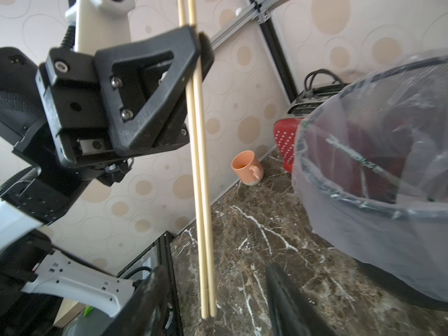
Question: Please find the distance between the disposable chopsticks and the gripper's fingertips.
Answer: 2.0 inches.

